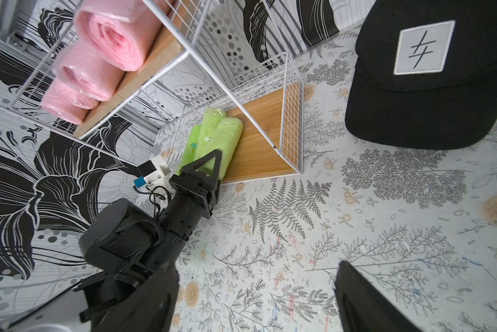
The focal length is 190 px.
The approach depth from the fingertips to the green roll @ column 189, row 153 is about 34.5 centimetres.
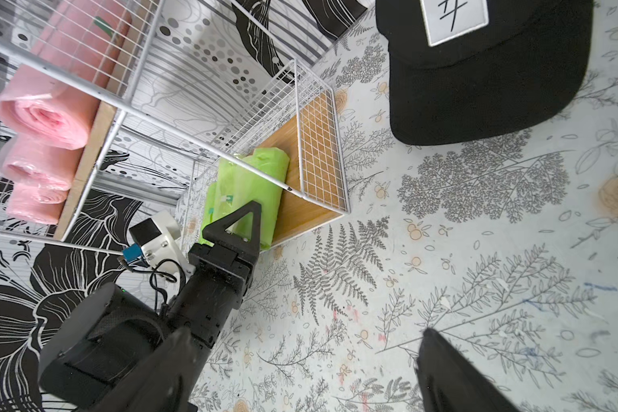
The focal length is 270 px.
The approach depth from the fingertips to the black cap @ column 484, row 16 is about 20.4 centimetres.
